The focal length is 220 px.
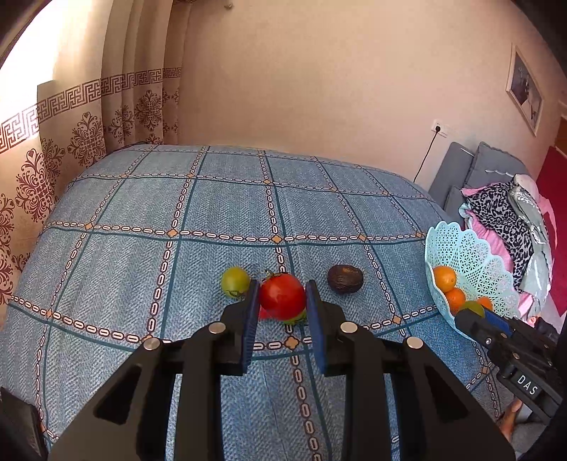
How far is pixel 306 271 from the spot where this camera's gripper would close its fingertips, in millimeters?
115

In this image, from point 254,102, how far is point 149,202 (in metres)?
0.88

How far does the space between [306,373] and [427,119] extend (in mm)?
1497

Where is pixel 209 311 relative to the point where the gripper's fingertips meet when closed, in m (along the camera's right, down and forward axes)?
(-0.063, 0.036, 0.049)

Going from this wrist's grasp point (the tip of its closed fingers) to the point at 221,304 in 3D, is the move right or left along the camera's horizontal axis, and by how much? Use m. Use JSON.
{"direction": "left", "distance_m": 0.055}

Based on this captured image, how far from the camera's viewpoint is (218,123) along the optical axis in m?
0.97

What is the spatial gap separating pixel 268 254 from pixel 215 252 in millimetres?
60

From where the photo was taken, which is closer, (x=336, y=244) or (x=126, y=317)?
(x=126, y=317)

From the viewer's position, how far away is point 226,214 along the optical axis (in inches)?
11.12

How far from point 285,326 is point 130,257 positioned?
7.04 inches

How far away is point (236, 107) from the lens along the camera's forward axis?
3.034 ft

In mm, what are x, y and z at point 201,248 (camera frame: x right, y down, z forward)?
(-89, 17, 232)

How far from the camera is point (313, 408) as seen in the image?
135 mm

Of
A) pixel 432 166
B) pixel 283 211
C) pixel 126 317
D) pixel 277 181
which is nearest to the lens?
pixel 126 317

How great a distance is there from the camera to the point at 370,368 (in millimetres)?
55

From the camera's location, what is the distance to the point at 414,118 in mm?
1012

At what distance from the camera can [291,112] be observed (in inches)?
38.34

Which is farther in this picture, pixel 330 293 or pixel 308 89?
pixel 308 89

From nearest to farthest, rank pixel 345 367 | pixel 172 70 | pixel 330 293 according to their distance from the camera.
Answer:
pixel 345 367
pixel 330 293
pixel 172 70

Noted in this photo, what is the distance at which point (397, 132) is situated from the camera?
3.527 feet

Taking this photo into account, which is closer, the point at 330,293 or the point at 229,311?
the point at 229,311

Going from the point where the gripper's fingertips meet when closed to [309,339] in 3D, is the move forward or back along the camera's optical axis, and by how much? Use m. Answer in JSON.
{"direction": "forward", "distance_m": 0.053}

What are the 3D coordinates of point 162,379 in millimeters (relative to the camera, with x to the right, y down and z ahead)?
(-41, 51, 55)

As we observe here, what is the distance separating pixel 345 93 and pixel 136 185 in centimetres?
105.9

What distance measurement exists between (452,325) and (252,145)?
111.3 cm

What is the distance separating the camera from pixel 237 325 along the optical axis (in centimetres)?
8.2

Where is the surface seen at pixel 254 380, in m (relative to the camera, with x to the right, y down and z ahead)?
(-0.021, 0.119, 0.147)
